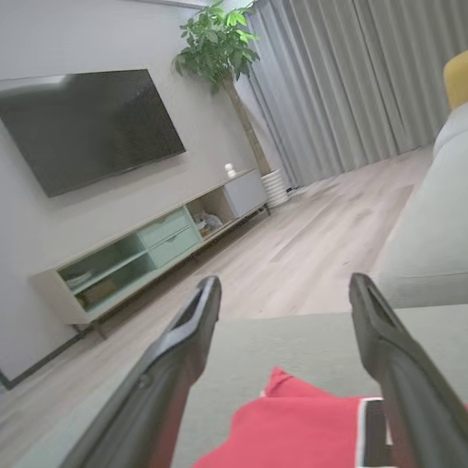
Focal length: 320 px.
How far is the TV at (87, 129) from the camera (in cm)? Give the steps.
Actual size ≈ 72.6 cm
Endpoints: (68, 74), (104, 177)
Size in the image = √((104 - 68)² + (177 - 74)²) = 109 px
Distance = focal length · actual size / size in the image = 320 · 72.6 / 109 = 213.1 cm
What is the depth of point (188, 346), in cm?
7.9
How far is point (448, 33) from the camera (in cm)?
273.9
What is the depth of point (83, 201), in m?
2.150
